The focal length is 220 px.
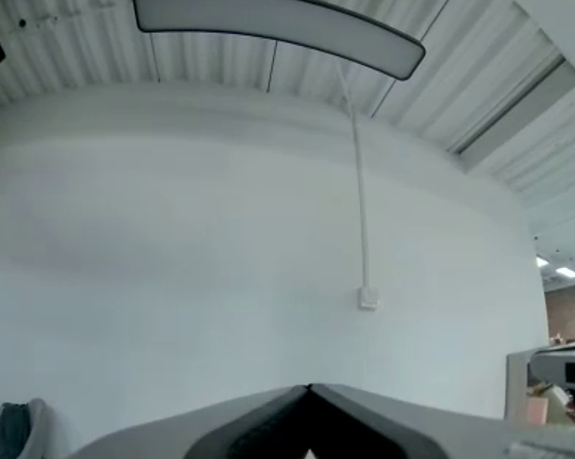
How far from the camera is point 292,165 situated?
3.601ft

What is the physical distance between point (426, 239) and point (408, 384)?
0.748 meters

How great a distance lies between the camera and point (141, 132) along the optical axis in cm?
103.0

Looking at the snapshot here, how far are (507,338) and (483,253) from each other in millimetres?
588

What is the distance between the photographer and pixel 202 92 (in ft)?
4.032

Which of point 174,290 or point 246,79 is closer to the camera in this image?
point 174,290

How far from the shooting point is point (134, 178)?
2.996 ft

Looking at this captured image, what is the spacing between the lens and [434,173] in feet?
4.409

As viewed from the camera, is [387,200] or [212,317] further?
[387,200]

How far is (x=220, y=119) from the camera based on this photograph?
3.775 ft

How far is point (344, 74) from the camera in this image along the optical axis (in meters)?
1.169

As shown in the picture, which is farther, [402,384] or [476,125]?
[476,125]

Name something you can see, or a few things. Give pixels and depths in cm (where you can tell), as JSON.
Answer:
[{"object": "small wall box", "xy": [368, 301], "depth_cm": 84.9}, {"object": "long ceiling lamp", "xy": [279, 19]}, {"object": "plain white wall", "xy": [147, 270], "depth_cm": 76.1}]

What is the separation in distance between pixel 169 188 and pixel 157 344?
24.81 inches

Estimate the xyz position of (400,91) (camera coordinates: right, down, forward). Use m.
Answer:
(0.659, -0.864, 1.189)

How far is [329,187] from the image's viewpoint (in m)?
1.083

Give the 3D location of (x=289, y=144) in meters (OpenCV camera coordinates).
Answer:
(0.009, -0.446, 1.157)

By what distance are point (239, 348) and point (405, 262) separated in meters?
0.842
